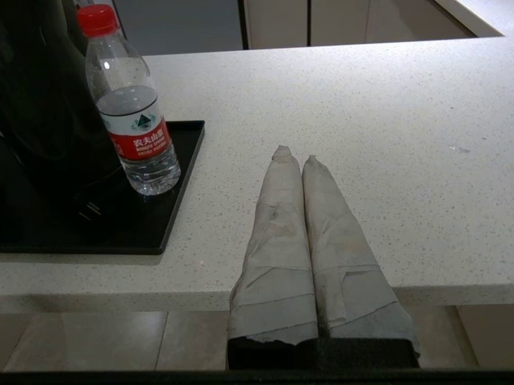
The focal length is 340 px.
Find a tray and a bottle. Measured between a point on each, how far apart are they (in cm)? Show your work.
Tray: pixel (25, 225), depth ~ 39.2 cm
Bottle: pixel (118, 72), depth ~ 32.5 cm
Difference in the image plane ~ 20.6 cm
Depth difference = 39.2 - 32.5 = 6.7 cm
Total distance = sqrt(difference in the image plane**2 + depth difference**2) = sqrt(20.6**2 + 6.7**2) = 21.7 cm
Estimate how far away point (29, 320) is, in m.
1.12
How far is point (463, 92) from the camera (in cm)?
55.6
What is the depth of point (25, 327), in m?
1.10
